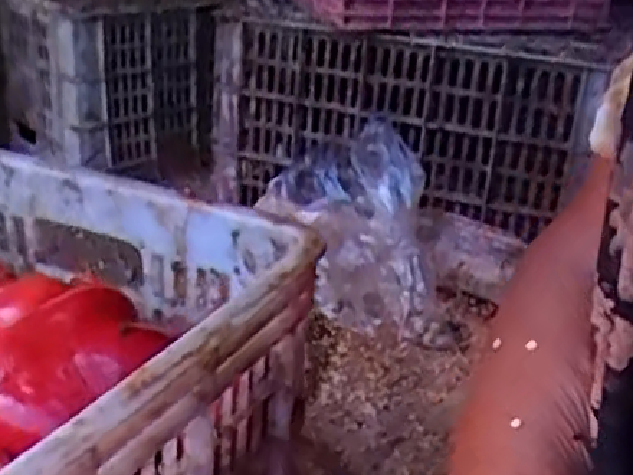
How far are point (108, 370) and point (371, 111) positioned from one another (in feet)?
2.115

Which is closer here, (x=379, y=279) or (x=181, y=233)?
(x=181, y=233)

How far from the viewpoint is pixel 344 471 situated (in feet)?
2.394

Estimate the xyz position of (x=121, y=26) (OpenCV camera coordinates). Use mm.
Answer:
(-270, -292, 1190)

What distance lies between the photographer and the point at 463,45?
3.154ft

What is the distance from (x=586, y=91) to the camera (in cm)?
91.7

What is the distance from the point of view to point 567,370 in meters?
0.323

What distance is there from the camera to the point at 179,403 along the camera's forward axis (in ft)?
1.179

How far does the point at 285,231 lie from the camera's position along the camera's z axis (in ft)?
1.613

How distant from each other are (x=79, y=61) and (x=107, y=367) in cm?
84.6

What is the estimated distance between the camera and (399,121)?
0.993m

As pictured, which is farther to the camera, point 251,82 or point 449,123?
point 251,82

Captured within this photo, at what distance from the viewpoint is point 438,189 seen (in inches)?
39.41

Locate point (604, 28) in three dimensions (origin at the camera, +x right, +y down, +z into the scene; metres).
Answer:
(0.337, -0.245, 1.029)

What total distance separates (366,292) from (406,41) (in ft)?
0.931

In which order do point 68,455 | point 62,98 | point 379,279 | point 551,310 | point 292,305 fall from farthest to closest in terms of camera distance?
point 62,98 → point 379,279 → point 292,305 → point 551,310 → point 68,455

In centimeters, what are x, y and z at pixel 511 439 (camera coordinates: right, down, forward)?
(7.0, 7.2, 31.3)

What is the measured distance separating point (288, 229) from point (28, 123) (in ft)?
3.372

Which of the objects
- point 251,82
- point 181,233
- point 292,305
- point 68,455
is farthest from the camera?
point 251,82

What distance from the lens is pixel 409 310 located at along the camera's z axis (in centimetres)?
93.6

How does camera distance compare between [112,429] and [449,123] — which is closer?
[112,429]

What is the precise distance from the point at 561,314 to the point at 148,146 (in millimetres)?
1053

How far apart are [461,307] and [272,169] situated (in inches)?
11.47
